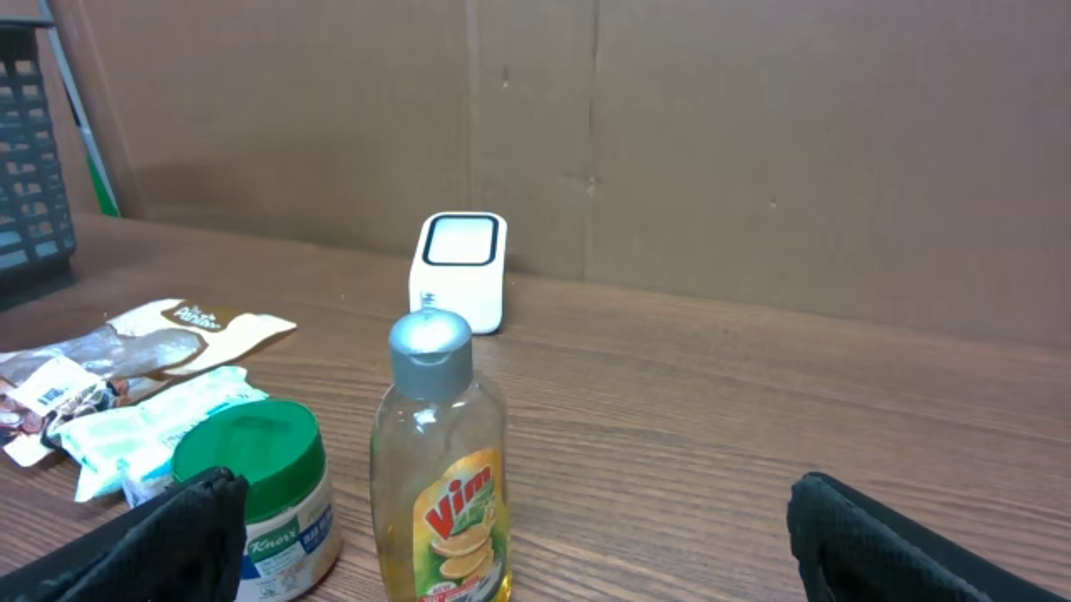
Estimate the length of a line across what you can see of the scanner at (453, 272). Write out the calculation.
True size ≈ 9.0 cm
Edge pixels: (410, 271), (504, 274)
Size in pixels = √((504 - 410)² + (274 - 271)²) = 94 px
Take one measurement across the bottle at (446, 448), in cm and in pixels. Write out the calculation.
True size ≈ 5.4 cm
Edge pixels: (370, 451), (504, 447)
Size in pixels = √((504 - 370)² + (451 - 447)²) = 134 px
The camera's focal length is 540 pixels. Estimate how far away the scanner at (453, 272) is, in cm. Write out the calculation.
Depth = focal length × true size / size in pixels = 540 × 9.0 / 94 = 51.7 cm
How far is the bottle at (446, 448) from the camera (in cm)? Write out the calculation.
Depth = focal length × true size / size in pixels = 540 × 5.4 / 134 = 21.8 cm
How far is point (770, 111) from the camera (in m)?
0.52
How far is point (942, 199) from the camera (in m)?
0.50
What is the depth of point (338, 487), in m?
0.35
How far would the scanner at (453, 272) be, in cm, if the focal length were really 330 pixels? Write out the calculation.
Depth = focal length × true size / size in pixels = 330 × 9.0 / 94 = 31.6 cm
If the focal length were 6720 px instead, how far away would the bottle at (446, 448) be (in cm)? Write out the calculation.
Depth = focal length × true size / size in pixels = 6720 × 5.4 / 134 = 270.8 cm
